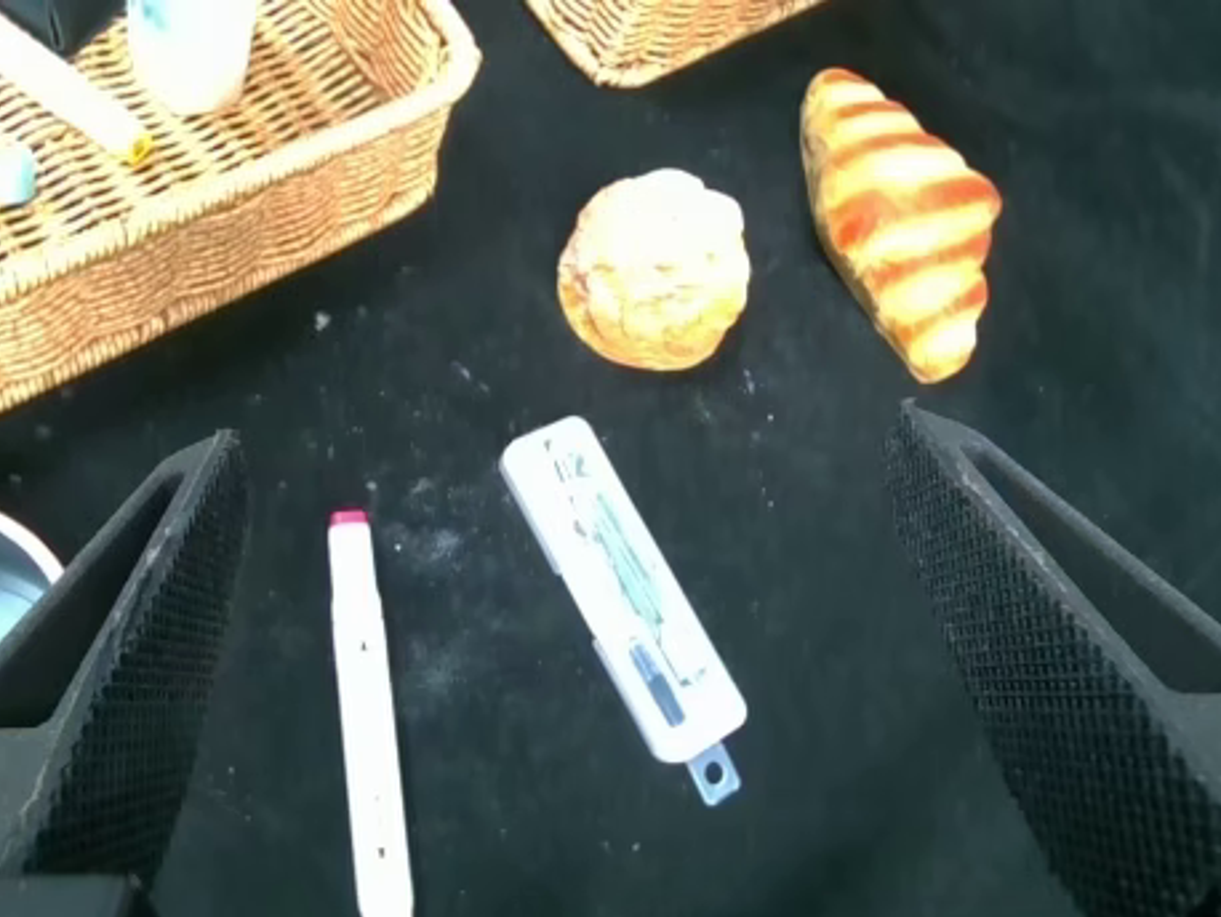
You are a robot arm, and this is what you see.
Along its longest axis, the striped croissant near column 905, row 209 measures 136 mm.
